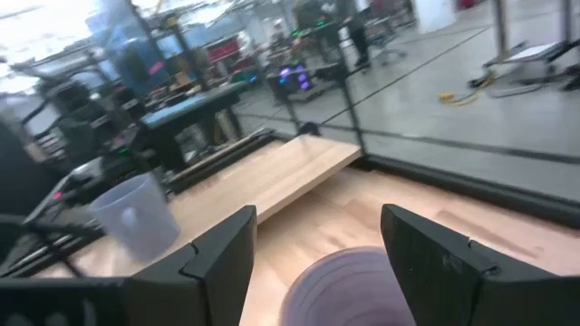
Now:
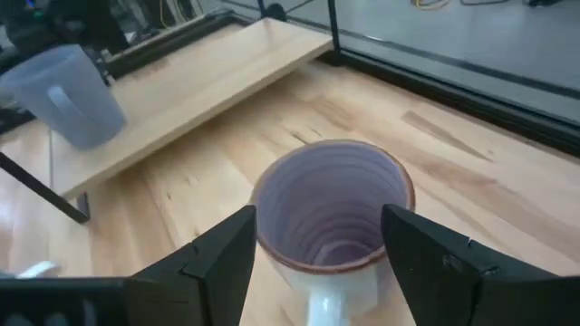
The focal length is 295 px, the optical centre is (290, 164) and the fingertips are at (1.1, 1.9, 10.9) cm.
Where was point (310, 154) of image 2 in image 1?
[342, 258]
